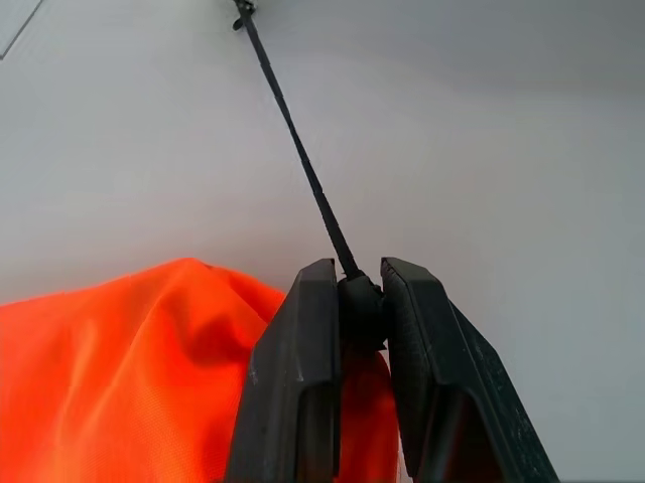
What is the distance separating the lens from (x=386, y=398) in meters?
0.084

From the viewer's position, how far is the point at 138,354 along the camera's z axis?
9.0cm

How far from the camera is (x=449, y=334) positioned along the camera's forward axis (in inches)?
2.65

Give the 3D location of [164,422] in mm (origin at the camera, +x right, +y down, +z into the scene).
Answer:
(-32, 36, 80)

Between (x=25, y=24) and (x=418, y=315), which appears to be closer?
(x=418, y=315)

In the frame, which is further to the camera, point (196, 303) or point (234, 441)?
point (196, 303)

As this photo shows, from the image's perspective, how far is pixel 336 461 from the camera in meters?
0.063

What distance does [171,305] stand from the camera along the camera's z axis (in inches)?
4.08

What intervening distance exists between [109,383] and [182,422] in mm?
21

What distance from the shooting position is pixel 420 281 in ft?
0.258

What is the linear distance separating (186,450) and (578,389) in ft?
0.352

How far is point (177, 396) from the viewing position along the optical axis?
85mm

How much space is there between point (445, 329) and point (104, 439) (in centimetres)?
7.2

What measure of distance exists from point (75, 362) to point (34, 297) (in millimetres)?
50

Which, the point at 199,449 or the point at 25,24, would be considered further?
the point at 25,24

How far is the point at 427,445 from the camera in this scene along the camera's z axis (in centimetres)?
6.5

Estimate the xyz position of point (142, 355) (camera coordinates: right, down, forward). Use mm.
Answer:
(-41, 26, 91)

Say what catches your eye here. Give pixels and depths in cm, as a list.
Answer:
- fabric (121, 373): 8.7 cm
